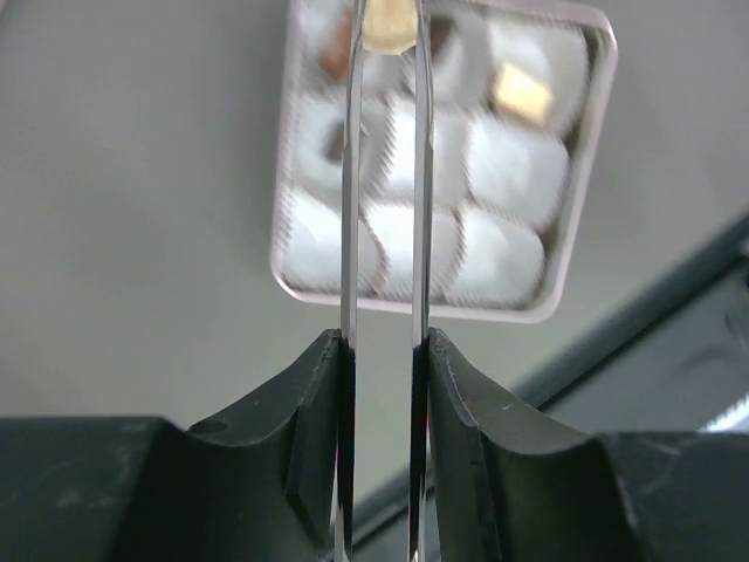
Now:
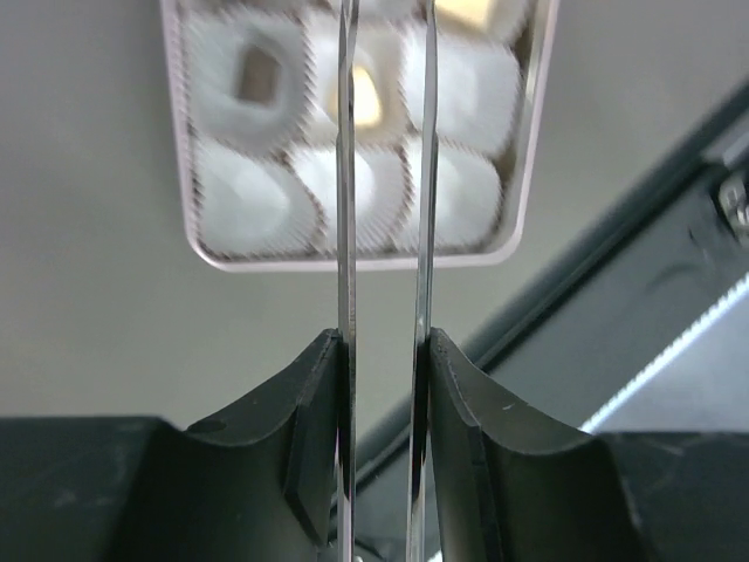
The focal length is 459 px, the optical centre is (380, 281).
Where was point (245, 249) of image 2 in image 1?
[315, 284]
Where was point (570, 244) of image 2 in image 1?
[606, 316]
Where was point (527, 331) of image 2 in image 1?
[558, 395]
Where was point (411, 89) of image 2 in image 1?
[474, 165]
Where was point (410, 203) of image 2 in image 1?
[461, 260]
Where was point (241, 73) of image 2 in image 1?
[334, 139]
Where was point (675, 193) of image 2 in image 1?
[713, 280]
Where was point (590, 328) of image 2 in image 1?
[621, 400]
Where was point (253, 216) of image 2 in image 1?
[325, 256]
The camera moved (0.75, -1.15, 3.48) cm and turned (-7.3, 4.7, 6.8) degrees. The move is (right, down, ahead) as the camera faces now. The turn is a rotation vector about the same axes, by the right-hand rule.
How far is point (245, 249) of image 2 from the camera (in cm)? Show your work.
In image 1: (315, 284)
Lens distortion: small
Without the rotation = (315, 284) rotated by (7.3, -4.7, -6.8) degrees = (273, 235)
Disparity in x = 273 - 245 = 28 px
Pixels from centre = 273 - 380 = -107 px
Depth = (focal length * move right - pixels from centre * move ahead) / disparity = (459 * 0.75 - (-107) * 3.48) / 28 = (344.25 - (-372.36)) / 28 = 716.61 / 28 = 25.6 cm
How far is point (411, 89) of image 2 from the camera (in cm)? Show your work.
In image 1: (474, 165)
Lens distortion: small
Without the rotation = (474, 165) rotated by (7.3, -4.7, -6.8) degrees = (420, 94)
Disparity in x = 420 - 411 = 9 px, too small to triangulate
Estimated depth ~ 24.9 cm
